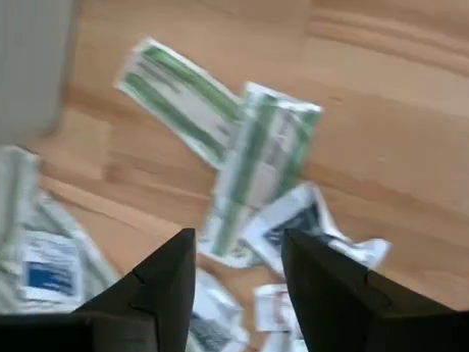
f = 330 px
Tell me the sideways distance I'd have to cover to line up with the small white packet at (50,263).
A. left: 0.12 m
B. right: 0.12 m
A. left: 0.12 m
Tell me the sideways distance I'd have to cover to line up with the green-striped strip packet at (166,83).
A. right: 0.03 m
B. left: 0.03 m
B. left: 0.03 m
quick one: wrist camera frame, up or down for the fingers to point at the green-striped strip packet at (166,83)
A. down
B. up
B. up
